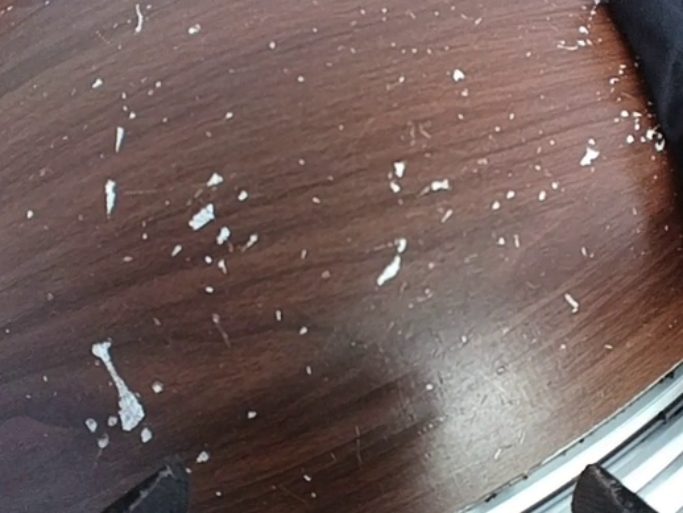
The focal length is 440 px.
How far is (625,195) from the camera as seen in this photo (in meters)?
0.166

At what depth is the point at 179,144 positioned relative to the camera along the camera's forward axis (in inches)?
5.99

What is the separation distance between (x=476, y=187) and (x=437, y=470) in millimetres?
105

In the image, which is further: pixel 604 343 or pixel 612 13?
pixel 612 13

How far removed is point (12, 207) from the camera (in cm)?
14.3

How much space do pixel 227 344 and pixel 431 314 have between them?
71 millimetres

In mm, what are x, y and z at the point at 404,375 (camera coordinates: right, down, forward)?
(21, 41, 147)

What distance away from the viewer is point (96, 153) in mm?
149

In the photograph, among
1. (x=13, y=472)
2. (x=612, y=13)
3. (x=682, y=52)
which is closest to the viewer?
(x=13, y=472)

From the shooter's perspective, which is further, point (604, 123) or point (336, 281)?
point (604, 123)

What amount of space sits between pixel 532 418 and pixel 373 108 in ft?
0.431

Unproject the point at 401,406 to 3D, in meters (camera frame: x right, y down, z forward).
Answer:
(0.020, 0.051, 0.145)

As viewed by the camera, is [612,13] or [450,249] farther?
[612,13]

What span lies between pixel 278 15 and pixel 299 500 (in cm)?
18.5

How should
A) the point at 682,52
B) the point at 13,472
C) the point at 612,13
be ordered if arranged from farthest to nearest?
the point at 612,13 → the point at 682,52 → the point at 13,472

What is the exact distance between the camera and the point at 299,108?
15.8 centimetres

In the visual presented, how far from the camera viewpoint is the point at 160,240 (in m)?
0.146

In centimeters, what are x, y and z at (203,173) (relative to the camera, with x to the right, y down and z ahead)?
(-4.9, -3.0, 15.1)

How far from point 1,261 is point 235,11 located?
137mm

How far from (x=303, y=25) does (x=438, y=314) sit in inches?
4.92

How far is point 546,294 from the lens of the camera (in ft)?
0.511

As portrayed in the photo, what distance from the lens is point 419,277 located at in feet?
0.499

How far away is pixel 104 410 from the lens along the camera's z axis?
13.6cm
